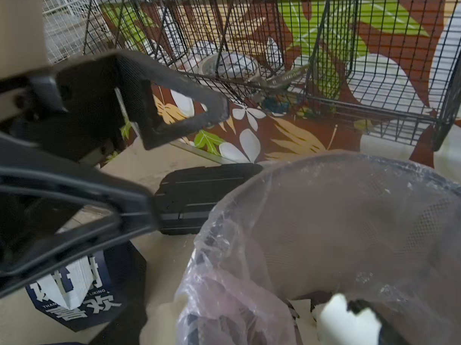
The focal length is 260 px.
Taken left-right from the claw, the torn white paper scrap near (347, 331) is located 3 cm to the right.
